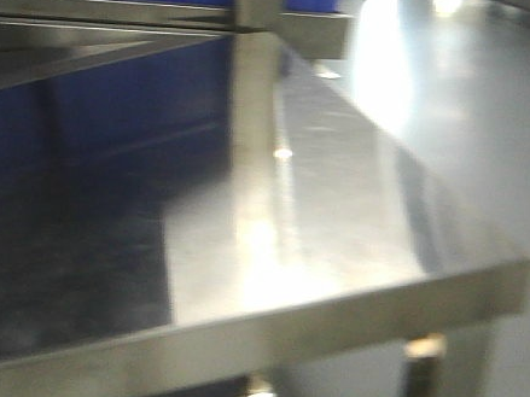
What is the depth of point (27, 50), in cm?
75.0
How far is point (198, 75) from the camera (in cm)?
90.1
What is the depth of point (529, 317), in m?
0.32
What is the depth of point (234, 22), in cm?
85.6
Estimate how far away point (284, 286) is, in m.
0.31
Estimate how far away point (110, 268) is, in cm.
32.7
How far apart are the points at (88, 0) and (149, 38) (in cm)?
9.3
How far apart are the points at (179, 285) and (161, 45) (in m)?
0.55
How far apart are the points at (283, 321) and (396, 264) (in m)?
0.08
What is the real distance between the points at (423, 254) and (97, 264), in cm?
18.4
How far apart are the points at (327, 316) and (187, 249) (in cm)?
9.6
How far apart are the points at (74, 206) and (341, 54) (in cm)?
60.1
